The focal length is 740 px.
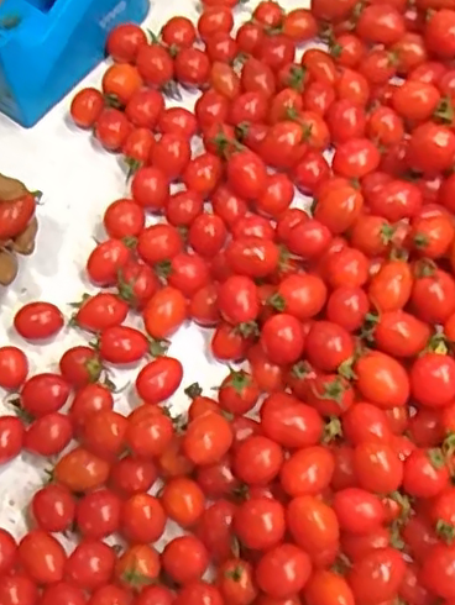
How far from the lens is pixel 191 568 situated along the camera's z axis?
0.394m

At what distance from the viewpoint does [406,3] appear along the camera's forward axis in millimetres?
537

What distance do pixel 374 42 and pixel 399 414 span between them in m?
0.269

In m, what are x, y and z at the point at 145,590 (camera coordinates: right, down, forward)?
(-0.044, 0.156, 0.393)

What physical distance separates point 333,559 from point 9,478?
194mm

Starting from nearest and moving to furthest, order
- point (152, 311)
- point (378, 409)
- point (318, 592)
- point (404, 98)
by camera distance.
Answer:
point (318, 592) < point (378, 409) < point (152, 311) < point (404, 98)

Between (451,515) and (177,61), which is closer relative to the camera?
(451,515)

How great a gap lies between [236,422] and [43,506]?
12.0cm

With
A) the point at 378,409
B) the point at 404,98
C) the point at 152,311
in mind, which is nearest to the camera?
the point at 378,409

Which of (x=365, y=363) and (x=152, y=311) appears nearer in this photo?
(x=365, y=363)

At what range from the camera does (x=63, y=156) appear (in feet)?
1.738

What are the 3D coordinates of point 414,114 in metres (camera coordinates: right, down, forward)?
(0.125, -0.126, 0.507)

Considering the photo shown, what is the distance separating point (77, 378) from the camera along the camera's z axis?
0.444 m

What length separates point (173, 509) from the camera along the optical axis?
40.8cm

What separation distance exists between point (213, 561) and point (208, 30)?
1.248ft

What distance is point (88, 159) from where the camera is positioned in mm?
527

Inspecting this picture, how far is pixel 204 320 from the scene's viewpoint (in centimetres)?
47.2

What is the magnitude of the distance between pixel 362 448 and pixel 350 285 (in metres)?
0.099

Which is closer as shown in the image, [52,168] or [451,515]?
[451,515]

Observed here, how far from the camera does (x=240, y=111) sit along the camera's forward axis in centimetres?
52.2

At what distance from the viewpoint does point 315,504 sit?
0.378 m

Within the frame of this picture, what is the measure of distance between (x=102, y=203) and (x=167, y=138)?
2.47 inches

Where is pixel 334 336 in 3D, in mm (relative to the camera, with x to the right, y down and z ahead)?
(60, 19, 420)
